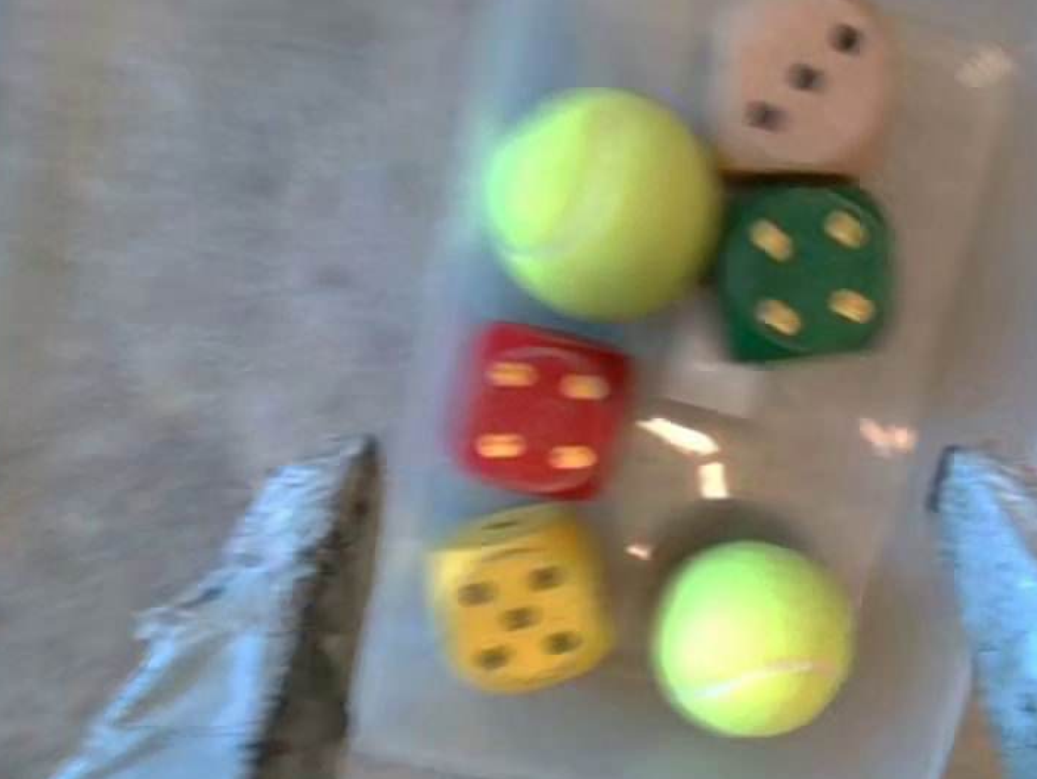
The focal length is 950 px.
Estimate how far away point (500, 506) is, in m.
0.34
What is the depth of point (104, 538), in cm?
35.3
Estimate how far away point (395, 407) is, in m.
0.34
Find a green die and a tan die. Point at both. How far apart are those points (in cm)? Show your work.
Green die: at (805, 268), depth ≈ 28.4 cm
Tan die: at (802, 83), depth ≈ 27.6 cm
Difference in the image plane ≈ 5.2 cm
Depth difference = 28.4 - 27.6 = 0.8 cm
Total distance = √(difference in the image plane² + depth difference²) = √(5.2² + 0.8²) = 5.3 cm
